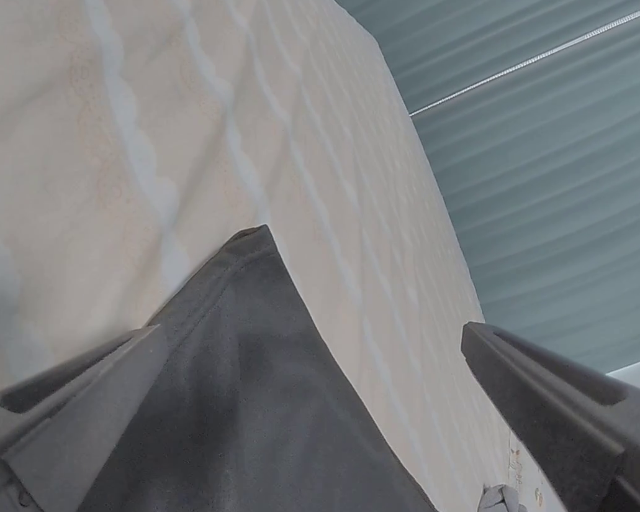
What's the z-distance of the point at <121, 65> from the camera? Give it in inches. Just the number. 4.9
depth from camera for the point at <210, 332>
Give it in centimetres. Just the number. 13.4
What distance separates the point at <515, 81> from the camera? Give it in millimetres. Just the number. 1088
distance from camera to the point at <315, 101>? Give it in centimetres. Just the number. 32.5
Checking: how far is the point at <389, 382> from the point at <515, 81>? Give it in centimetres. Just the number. 136.8
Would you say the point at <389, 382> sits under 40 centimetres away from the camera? Yep.
